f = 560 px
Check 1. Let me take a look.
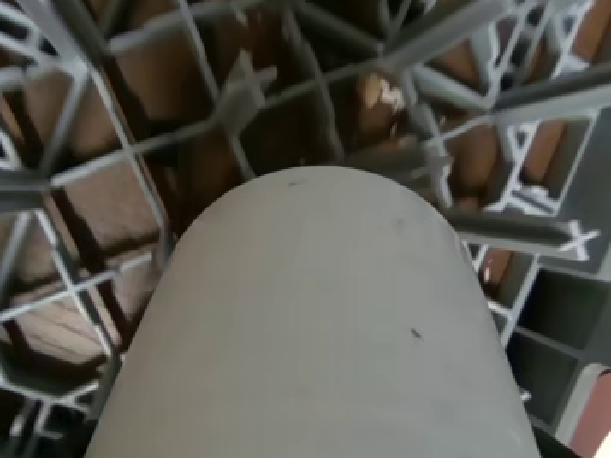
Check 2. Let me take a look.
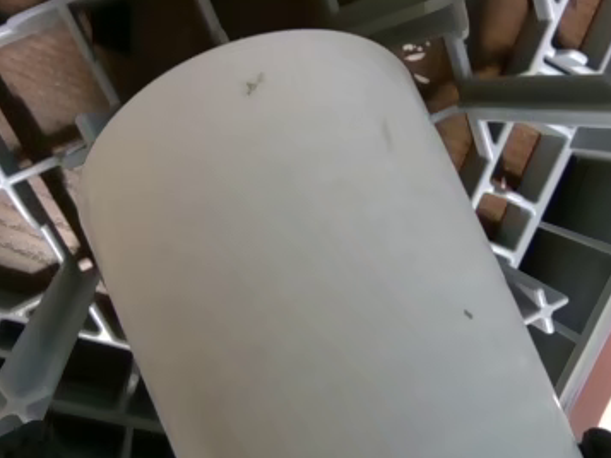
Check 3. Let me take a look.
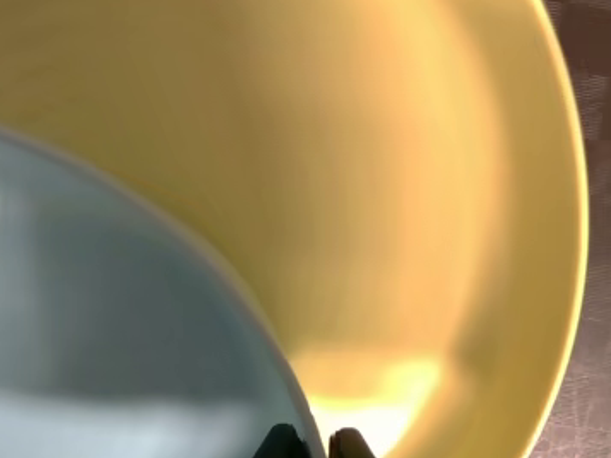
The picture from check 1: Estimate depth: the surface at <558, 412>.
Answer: Roughly 20.8 cm.
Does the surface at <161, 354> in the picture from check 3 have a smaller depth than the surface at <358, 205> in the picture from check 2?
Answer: No.
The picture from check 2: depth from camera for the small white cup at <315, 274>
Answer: Roughly 7.6 cm.
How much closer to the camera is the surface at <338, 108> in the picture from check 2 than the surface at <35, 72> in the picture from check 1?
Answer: 11.7 cm.
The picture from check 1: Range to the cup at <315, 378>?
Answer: Roughly 5.9 cm.
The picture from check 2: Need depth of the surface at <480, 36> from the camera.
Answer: Roughly 20.6 cm.
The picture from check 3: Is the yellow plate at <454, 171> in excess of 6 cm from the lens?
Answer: Yes.
